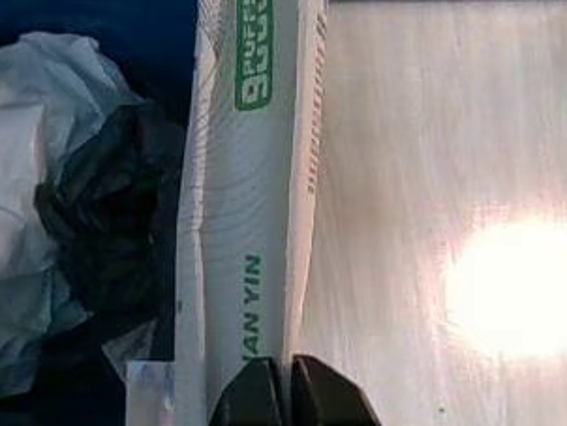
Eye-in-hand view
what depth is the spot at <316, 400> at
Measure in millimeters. 91 millimeters
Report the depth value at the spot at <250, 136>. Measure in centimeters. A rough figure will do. 13 centimeters
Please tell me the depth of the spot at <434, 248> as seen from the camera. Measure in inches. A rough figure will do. 28 inches
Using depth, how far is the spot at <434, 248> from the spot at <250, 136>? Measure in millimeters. 599 millimeters
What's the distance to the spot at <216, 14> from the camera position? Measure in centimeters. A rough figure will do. 14 centimeters
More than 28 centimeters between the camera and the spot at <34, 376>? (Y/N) Y
